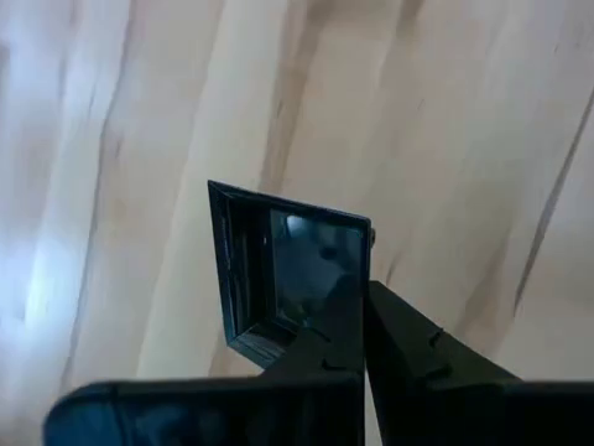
What distance is point x=254, y=174 from the camera at in centimeters? 20.5 centimetres.
Find the distance between the small black square plastic plate located at x=284, y=279 and the camera. Report lengths in centimeters. 12.7 centimetres.
Which of these two is further from the camera: point x=171, y=92, point x=233, y=201? Point x=171, y=92.
Identify the one closer to the camera: point x=475, y=183 or point x=50, y=52. Point x=475, y=183.
How far into the scene is point x=425, y=148, counting from the camera in centimeters? 17.5 centimetres.
I want to know how far point x=581, y=249 is from the camera. Report lengths in centimeters. 15.5 centimetres.
Give me the direct distance from the small black square plastic plate located at x=284, y=279 to point x=581, y=249. Report lengths in centimeters. 12.5 centimetres.
